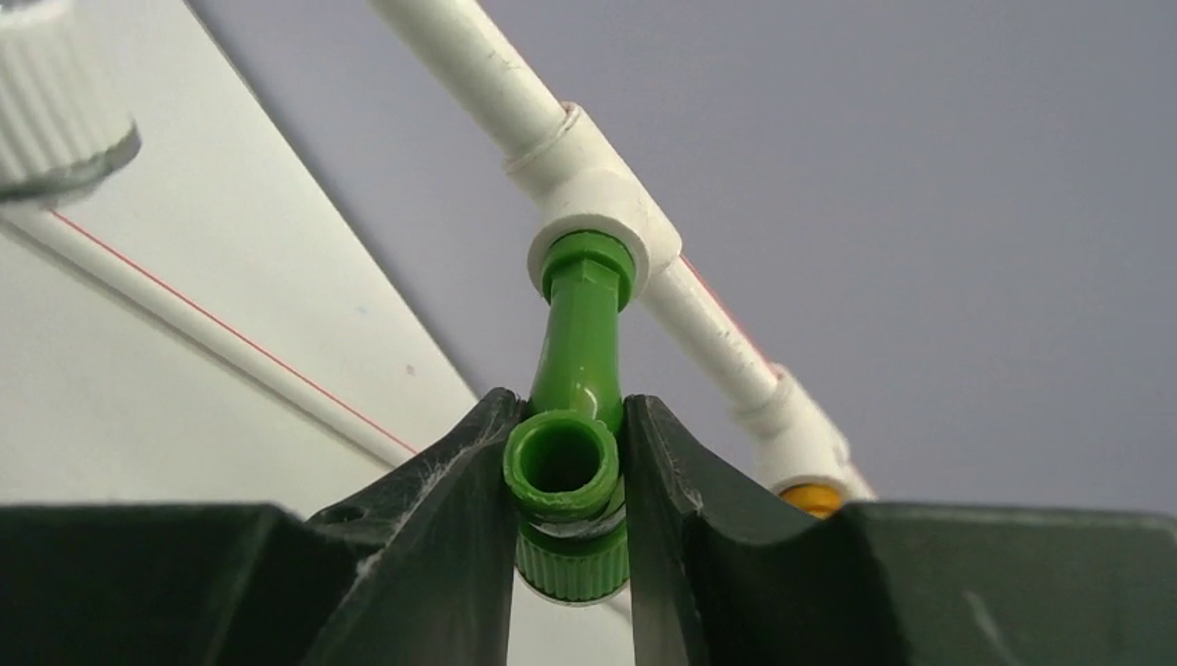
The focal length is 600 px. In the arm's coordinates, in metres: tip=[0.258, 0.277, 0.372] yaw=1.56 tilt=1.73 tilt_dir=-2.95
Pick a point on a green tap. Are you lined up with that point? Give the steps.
Green tap: at (572, 403)
Going straight down, the gripper lands: below the picture
Error right in the picture ≈ -0.012 m
Error up in the picture ≈ -0.017 m, after correcting for the viewing angle (in raw pixels, the point is above the landing spot)
Picture right, in the arm's axes = (cos(yaw), sin(yaw)) = (cos(1.56), sin(1.56)) = (0.011, 1.000)
Picture up, in the arm's axes = (-sin(yaw), cos(yaw)) = (-1.000, 0.011)
Move = error right · picture right + error up · picture up = -0.012 · (0.011, 1.000) + (-0.017) · (-1.000, 0.011) = (0.017, -0.012) m
Target = tip + move = (0.258, 0.277) + (0.017, -0.012) = (0.275, 0.265) m
Length of the move = √(0.017² + (-0.012)²) = 0.021 m
Lined up (within 0.02 m)? 0.021 ≥ 0.02, so no
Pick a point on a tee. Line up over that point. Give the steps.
Tee: at (590, 208)
Going straight down, the gripper lands: below the picture
Error right in the picture ≈ -0.020 m
Error up in the picture ≈ 0.052 m
Picture right, in the arm's axes = (cos(yaw), sin(yaw)) = (cos(1.56), sin(1.56)) = (0.011, 1.000)
Picture up, in the arm's axes = (-sin(yaw), cos(yaw)) = (-1.000, 0.011)
Move = error right · picture right + error up · picture up = -0.020 · (0.011, 1.000) + 0.052 · (-1.000, 0.011) = (-0.052, -0.019) m
Target = tip + move = (0.258, 0.277) + (-0.052, -0.019) = (0.206, 0.258) m
Length of the move = √((-0.052)² + (-0.019)²) = 0.055 m
Lined up to begin with (within 0.02 m)? 0.055 ≥ 0.02, so no
